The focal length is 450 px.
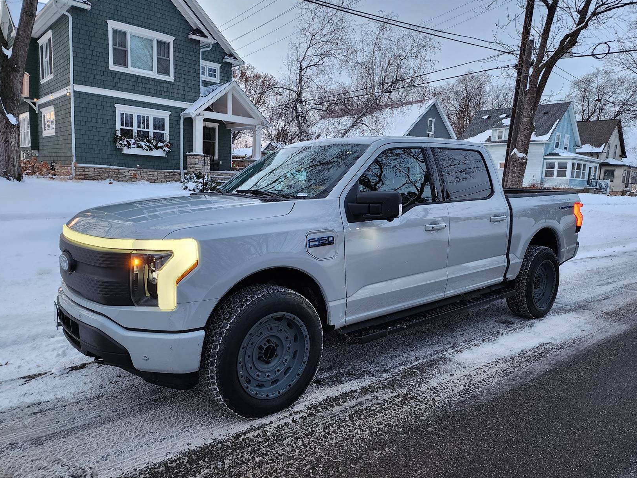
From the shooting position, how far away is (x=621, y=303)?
6.16m

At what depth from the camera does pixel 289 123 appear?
2390 centimetres

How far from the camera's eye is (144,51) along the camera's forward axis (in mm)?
19063

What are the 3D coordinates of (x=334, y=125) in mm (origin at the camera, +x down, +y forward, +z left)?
(-6062, 23806, -841)

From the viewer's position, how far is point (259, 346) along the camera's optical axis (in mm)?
3043

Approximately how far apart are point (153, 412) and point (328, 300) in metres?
1.46

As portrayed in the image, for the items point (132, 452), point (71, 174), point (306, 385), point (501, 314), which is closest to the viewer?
point (132, 452)

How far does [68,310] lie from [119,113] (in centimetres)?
1775

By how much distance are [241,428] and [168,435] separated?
0.46 metres

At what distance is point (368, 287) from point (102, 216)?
2059mm

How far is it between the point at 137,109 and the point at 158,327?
18.6 meters

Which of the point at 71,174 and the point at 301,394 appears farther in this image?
the point at 71,174

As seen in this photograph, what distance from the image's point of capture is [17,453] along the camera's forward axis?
263 centimetres

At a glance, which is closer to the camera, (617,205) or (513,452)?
(513,452)

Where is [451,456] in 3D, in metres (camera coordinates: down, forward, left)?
(1.32, 2.72, -0.81)

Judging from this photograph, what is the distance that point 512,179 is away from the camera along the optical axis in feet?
53.4

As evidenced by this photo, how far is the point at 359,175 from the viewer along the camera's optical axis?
364 cm

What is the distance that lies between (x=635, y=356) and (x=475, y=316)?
168 centimetres

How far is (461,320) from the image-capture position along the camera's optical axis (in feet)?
17.8

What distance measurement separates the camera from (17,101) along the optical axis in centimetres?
1289

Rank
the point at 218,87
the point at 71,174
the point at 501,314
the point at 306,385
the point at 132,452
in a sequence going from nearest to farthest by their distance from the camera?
the point at 132,452 → the point at 306,385 → the point at 501,314 → the point at 71,174 → the point at 218,87

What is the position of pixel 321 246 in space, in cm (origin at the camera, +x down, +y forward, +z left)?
(6, 327, -2)

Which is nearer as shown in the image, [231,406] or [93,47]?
[231,406]
